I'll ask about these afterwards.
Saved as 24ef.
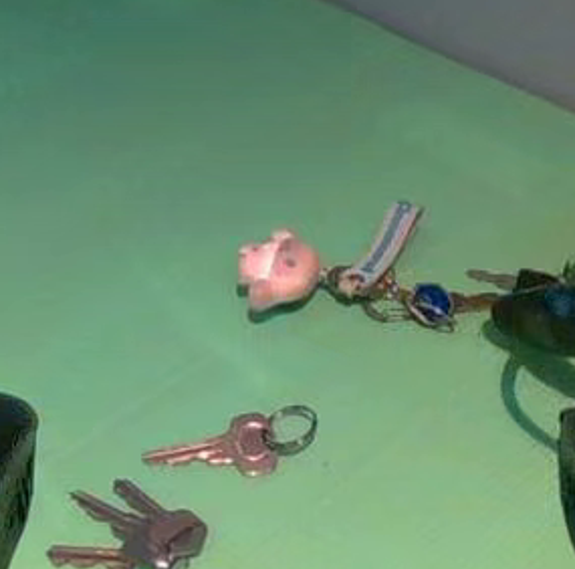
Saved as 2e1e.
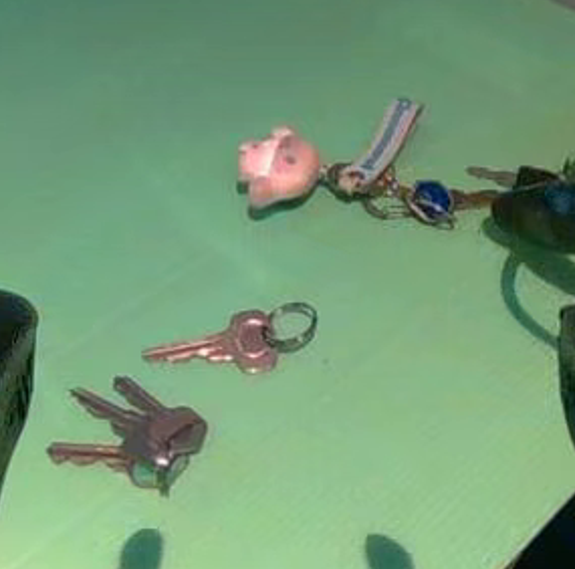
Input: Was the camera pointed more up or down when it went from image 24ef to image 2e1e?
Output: down
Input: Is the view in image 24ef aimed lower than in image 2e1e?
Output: no
